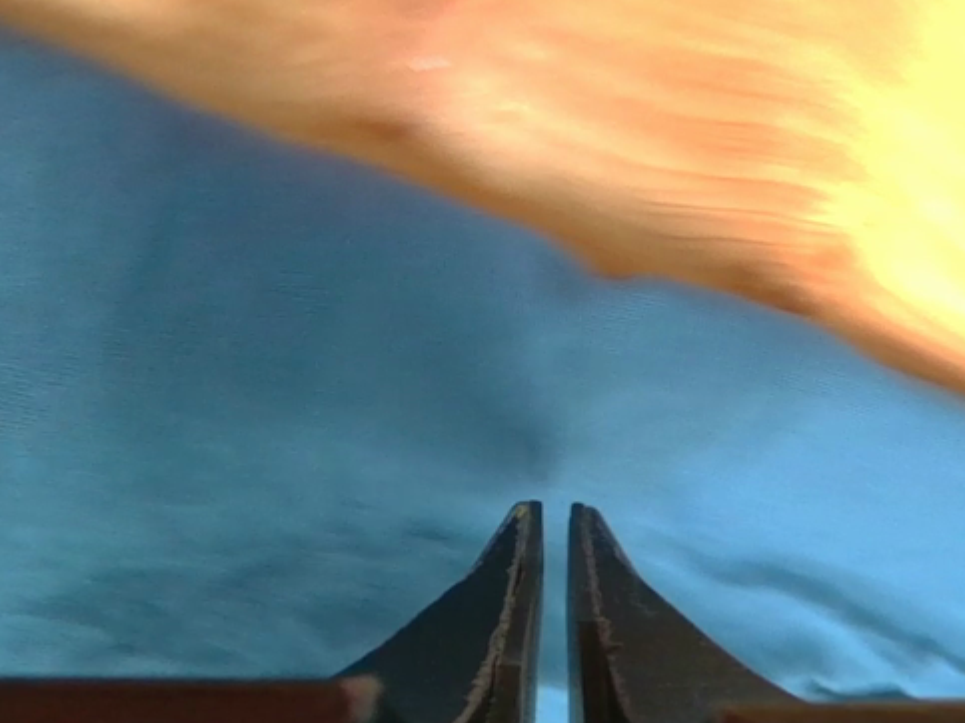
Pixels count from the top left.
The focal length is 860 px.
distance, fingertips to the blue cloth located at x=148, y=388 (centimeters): 6.9
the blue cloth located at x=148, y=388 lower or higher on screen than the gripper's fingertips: higher
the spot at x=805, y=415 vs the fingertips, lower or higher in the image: higher
